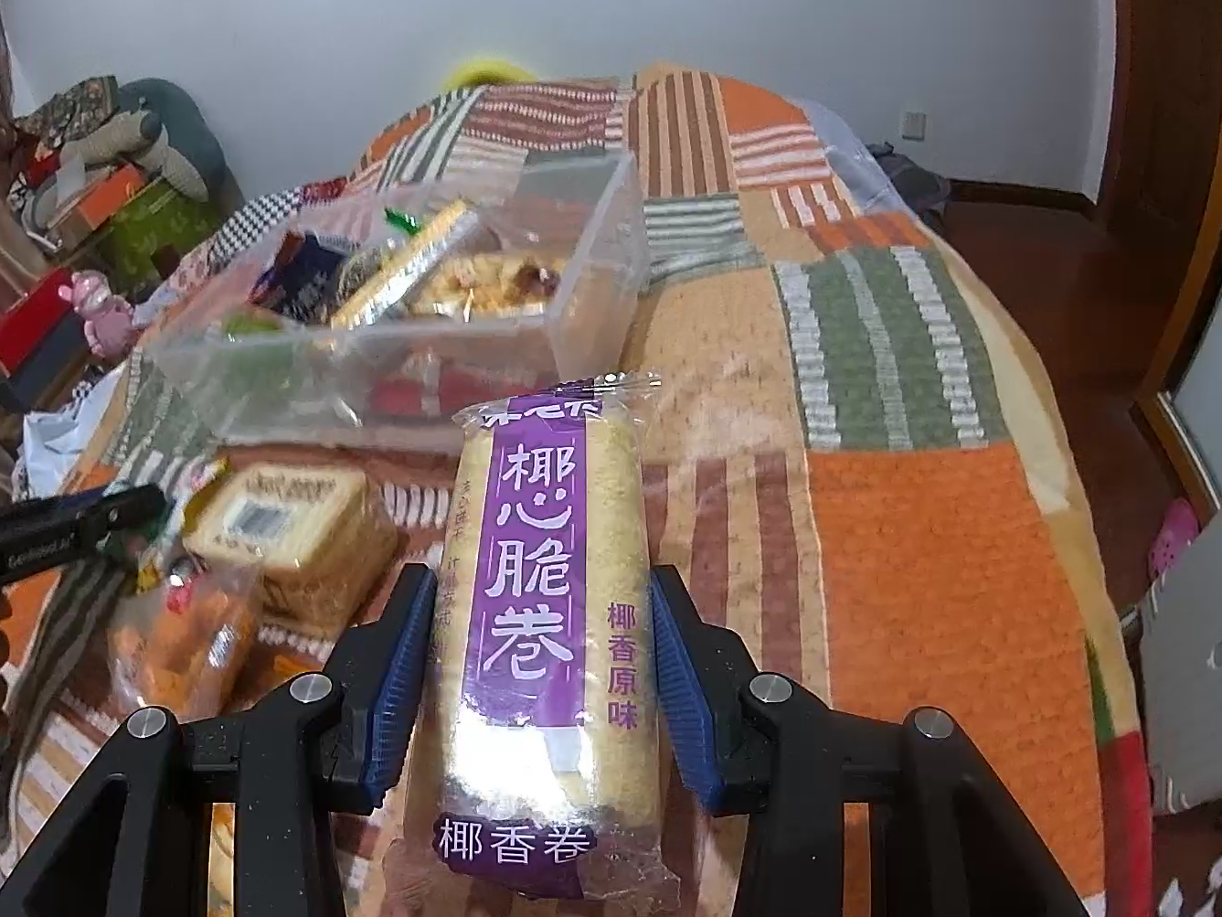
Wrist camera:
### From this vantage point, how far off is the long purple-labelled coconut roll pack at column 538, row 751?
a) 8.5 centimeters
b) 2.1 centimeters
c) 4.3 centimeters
a

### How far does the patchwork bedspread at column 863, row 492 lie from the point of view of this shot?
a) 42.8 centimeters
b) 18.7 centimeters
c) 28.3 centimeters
b

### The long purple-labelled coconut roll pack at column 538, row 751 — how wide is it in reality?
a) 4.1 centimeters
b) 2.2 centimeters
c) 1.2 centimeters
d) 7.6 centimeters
a

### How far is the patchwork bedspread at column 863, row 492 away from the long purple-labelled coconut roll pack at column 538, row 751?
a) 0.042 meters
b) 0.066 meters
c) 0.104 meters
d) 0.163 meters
d

